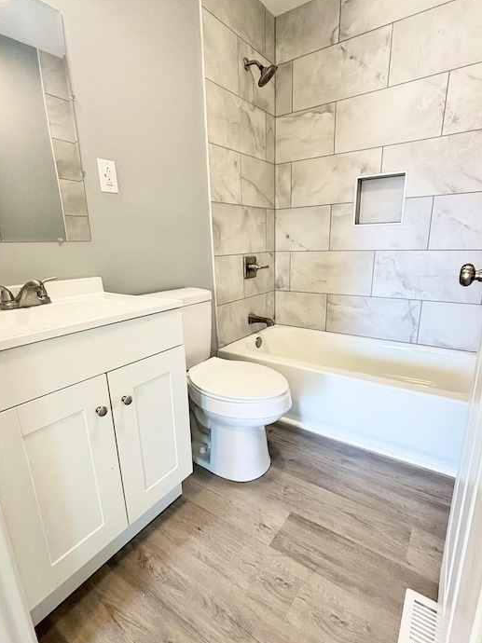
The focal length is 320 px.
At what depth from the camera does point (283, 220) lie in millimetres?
2430

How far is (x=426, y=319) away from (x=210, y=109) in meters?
1.76

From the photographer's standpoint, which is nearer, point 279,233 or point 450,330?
point 450,330

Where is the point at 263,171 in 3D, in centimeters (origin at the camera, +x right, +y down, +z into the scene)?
(16, -105, 230)

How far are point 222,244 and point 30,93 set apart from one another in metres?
1.10

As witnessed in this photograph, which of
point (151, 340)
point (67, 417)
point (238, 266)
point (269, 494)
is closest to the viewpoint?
point (67, 417)

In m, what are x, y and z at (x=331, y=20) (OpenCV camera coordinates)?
(0.54, -1.80, 2.00)

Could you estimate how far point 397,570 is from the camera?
1.09 meters

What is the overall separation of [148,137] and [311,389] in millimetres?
1516

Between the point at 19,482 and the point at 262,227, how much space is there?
6.62ft

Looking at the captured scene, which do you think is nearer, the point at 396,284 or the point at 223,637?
the point at 223,637

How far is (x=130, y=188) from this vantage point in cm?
151

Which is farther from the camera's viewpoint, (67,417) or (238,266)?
(238,266)

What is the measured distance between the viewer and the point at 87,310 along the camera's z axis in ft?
3.77

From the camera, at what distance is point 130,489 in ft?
3.59

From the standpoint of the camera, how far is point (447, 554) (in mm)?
887

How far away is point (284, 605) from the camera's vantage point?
3.27ft

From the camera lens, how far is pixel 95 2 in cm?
130

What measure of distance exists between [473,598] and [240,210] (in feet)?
6.77

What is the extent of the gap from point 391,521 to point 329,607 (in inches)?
17.6

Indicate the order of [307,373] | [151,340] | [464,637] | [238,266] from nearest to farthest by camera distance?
[464,637], [151,340], [307,373], [238,266]

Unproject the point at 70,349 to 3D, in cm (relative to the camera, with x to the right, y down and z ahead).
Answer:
(-46, 8, 88)

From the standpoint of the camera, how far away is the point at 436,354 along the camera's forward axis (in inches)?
75.4
